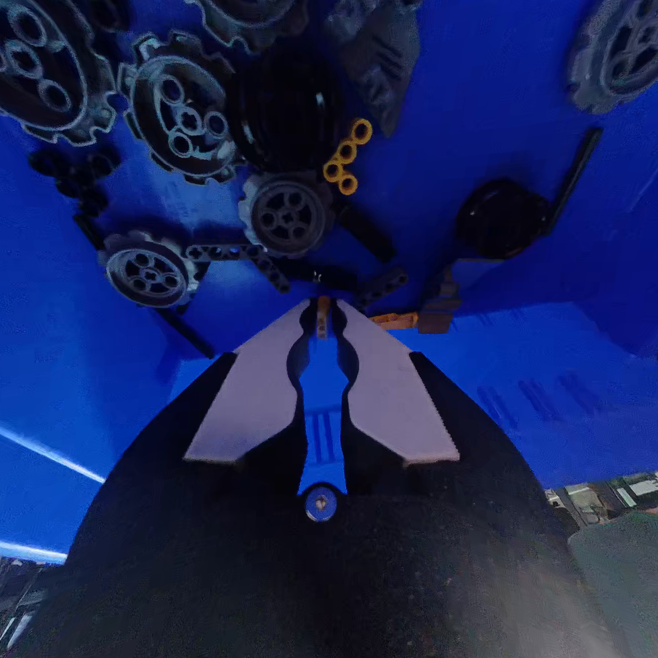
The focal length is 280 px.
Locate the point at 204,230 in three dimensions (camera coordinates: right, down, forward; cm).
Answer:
(-5.6, -4.4, 12.3)

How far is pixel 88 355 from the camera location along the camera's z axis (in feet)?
0.37

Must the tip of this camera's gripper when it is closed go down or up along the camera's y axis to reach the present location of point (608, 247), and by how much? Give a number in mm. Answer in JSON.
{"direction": "up", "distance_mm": 32}

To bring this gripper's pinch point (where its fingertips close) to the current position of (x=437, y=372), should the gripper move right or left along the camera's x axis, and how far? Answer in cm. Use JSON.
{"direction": "right", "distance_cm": 3.5}

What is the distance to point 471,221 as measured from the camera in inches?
5.00

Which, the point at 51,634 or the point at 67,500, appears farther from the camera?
the point at 67,500

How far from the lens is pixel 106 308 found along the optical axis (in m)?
0.12

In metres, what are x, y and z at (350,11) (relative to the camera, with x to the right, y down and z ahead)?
(0.006, -0.088, 0.076)

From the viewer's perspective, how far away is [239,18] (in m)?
0.07

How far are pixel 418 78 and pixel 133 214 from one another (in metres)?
0.12

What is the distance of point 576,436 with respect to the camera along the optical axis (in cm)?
13.5

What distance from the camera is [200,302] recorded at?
0.15 m

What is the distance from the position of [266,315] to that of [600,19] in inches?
6.65

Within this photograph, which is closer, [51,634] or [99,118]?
[51,634]

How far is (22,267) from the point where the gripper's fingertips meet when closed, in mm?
119

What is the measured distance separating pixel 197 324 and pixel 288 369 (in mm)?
97

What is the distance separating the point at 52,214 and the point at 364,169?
0.395ft

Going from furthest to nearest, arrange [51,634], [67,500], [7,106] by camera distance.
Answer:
1. [67,500]
2. [7,106]
3. [51,634]

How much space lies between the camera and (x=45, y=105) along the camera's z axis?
0.08m

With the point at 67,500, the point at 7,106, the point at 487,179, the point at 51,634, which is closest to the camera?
the point at 51,634

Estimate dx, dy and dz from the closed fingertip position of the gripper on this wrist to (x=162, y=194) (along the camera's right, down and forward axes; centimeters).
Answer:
(-6.7, -4.0, -4.1)

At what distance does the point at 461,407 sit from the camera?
77mm

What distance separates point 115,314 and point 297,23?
130 millimetres

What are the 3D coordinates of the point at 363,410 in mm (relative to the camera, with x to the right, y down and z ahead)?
(10, 22, 76)

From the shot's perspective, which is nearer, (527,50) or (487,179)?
(527,50)

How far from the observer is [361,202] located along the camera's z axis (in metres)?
0.12

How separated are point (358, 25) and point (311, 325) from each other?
9.7cm
